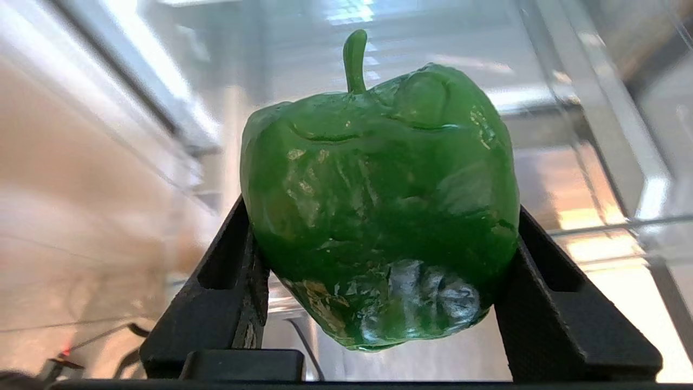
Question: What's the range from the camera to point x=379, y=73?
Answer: 499mm.

